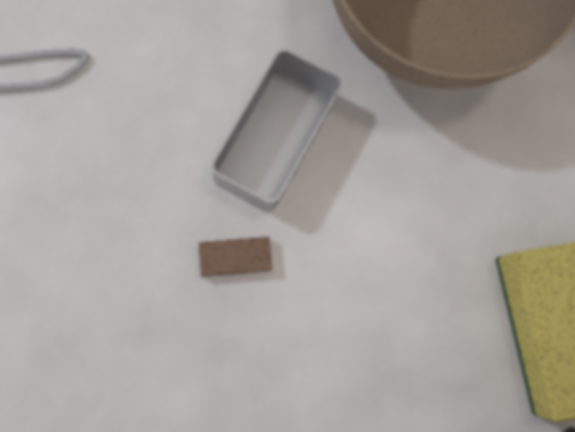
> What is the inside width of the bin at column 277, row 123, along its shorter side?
4.9 centimetres
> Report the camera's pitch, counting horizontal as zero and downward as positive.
78°
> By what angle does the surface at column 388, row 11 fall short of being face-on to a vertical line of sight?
0°
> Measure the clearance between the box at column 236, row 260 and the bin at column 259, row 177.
1.9 centimetres
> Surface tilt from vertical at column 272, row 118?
90°
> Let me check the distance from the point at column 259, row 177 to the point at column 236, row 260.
6.6 centimetres
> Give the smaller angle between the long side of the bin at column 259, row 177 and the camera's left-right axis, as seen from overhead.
62°
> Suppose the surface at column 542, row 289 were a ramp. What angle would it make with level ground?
0°
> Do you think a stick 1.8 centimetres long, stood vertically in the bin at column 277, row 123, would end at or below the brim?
yep
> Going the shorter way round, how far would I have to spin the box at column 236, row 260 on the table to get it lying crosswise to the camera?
6°
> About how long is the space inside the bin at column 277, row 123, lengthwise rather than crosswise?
10.1 centimetres
